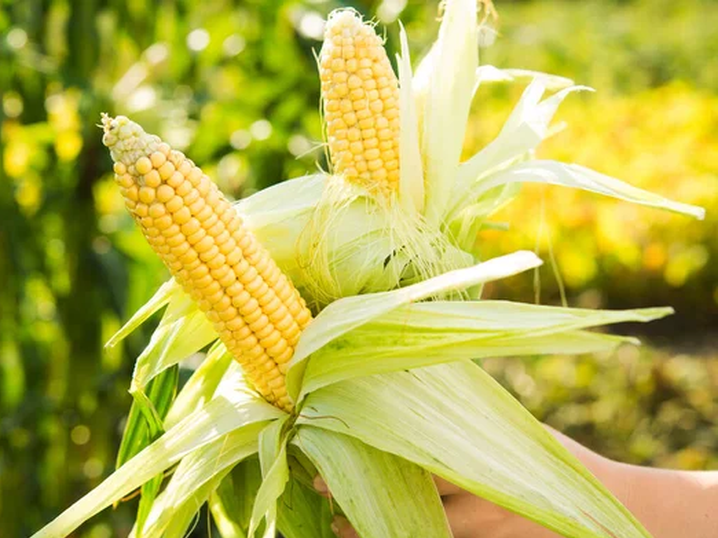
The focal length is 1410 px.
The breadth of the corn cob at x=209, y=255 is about 4cm.
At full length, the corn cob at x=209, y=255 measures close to 18cm.
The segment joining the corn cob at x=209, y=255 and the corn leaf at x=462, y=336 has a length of 14cm.
